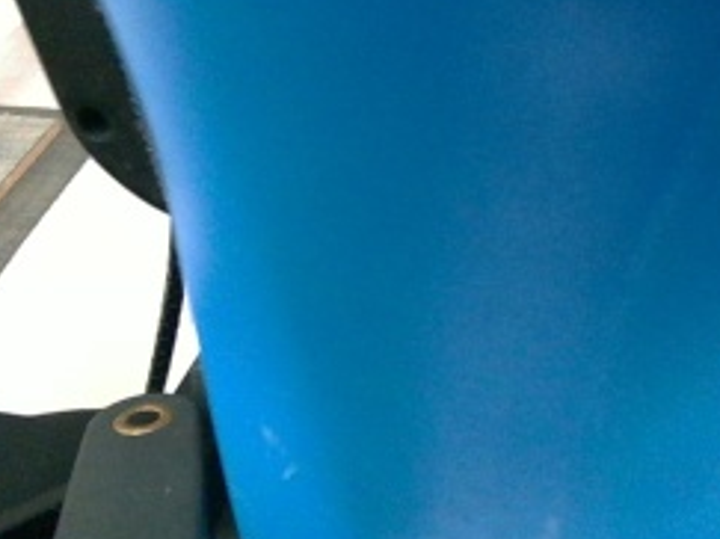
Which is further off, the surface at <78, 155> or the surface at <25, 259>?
surface at <78, 155>
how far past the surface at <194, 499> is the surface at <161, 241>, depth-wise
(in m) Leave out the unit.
1.33
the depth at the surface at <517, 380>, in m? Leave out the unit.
0.05
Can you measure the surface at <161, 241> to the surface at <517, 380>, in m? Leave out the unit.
1.42
